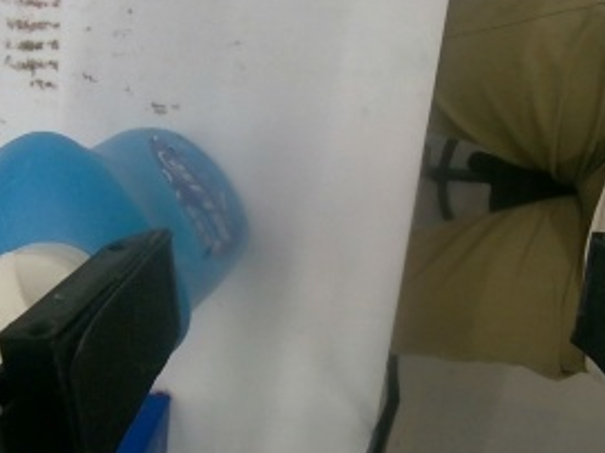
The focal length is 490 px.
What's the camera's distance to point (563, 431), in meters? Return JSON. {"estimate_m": 1.017}
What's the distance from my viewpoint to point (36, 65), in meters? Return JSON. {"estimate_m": 0.290}
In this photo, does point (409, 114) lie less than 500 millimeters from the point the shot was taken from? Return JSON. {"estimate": true}
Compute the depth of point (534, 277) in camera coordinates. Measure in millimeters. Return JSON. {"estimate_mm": 444}
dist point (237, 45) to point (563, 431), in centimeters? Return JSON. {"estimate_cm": 109.5}
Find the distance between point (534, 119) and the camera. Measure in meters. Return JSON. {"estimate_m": 0.434}
